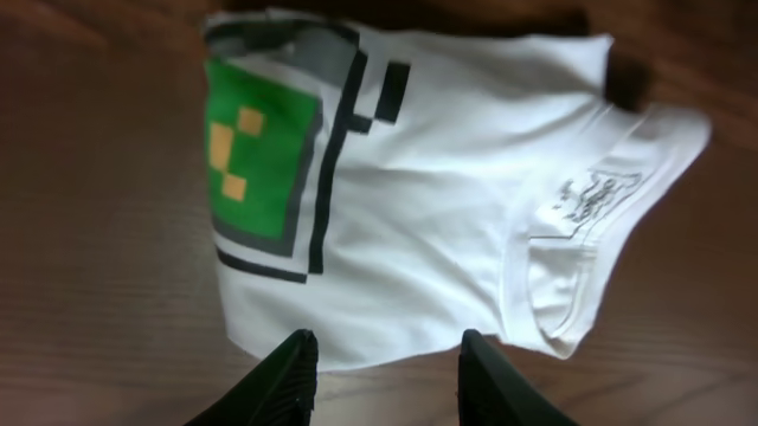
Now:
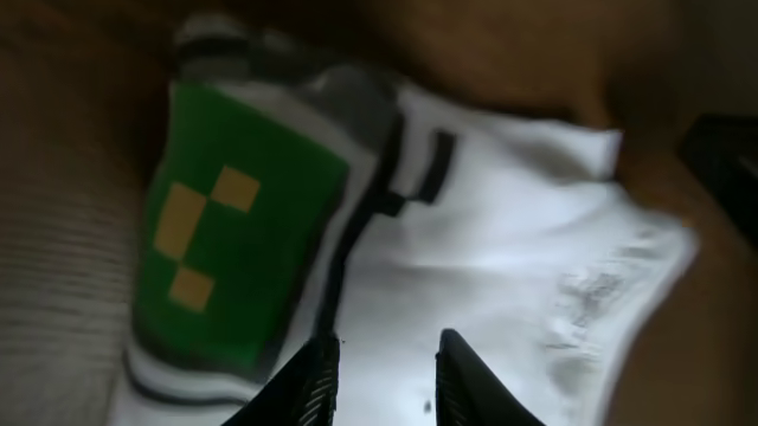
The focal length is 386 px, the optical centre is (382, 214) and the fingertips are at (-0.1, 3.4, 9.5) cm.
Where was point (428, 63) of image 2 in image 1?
[441, 1]
